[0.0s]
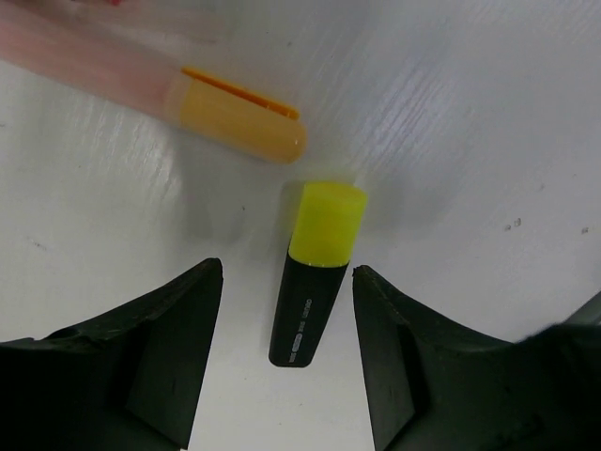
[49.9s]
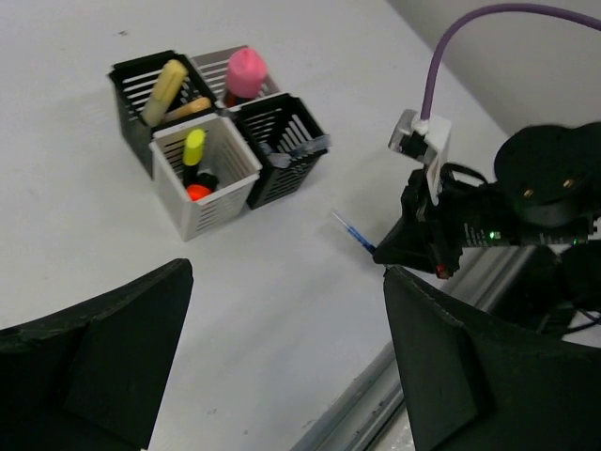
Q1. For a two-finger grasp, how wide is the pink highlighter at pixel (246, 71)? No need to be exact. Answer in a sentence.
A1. Measured across, the pink highlighter at pixel (246, 71) comes to 4 centimeters.

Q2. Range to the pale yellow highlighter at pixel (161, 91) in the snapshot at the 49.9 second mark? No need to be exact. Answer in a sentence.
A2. Along the camera's viewing axis, the pale yellow highlighter at pixel (161, 91) in the snapshot at the 49.9 second mark is 40 centimeters out.

